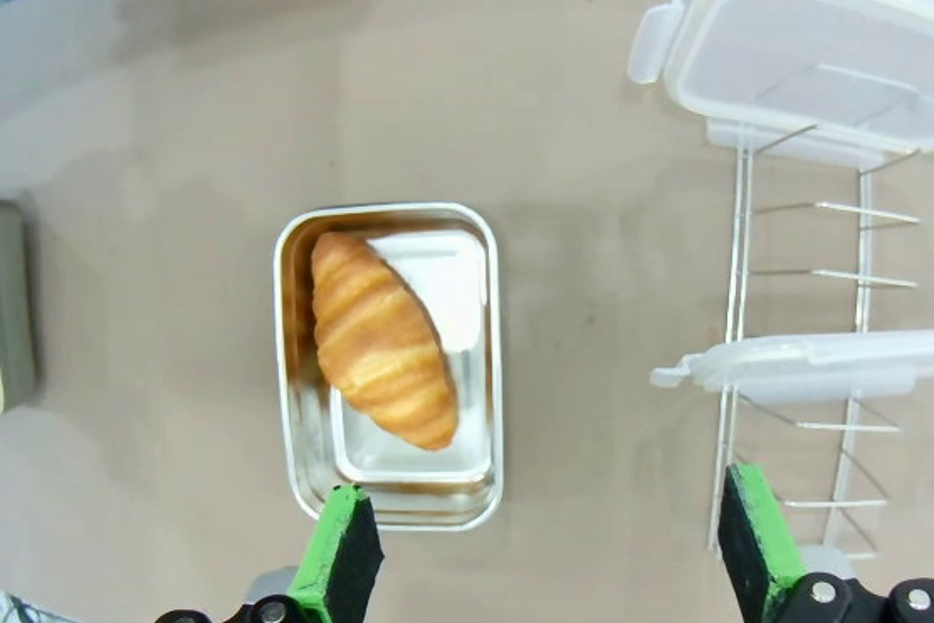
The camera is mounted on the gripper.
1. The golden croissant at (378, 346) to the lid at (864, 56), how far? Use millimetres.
298 mm
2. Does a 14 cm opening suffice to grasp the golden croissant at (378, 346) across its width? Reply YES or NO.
YES
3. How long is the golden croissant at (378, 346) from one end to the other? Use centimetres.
13.1 cm
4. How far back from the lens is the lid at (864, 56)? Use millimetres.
243 mm
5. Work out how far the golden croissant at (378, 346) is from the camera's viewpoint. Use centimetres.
33.5 cm
